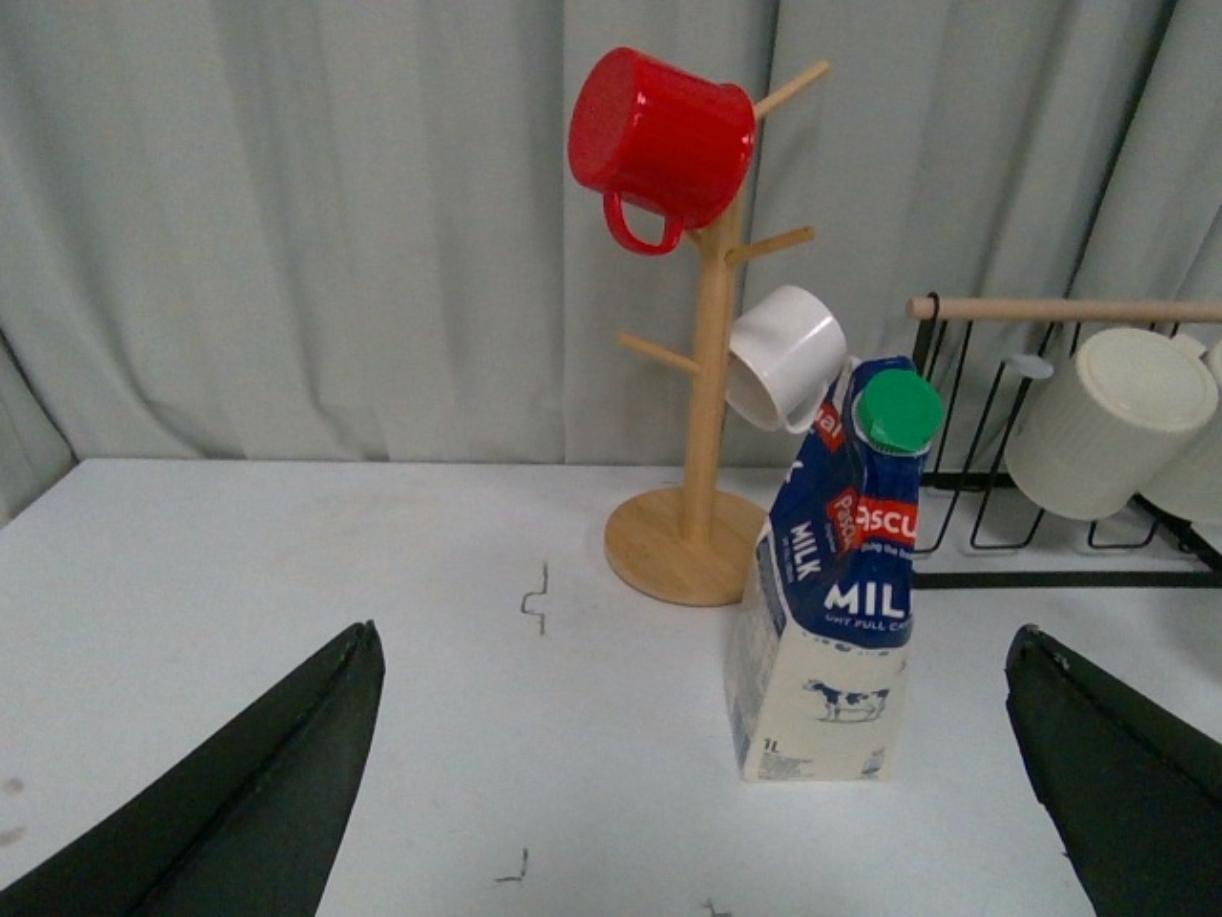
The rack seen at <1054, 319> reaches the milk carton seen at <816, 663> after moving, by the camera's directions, 197 mm to the left, 175 mm down and 167 mm back.
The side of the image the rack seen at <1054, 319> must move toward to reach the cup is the left.
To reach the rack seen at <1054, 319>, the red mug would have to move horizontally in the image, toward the right.
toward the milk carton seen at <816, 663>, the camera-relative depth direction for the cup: closer
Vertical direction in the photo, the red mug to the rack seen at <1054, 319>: down.
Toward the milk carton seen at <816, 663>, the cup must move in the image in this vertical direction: down.
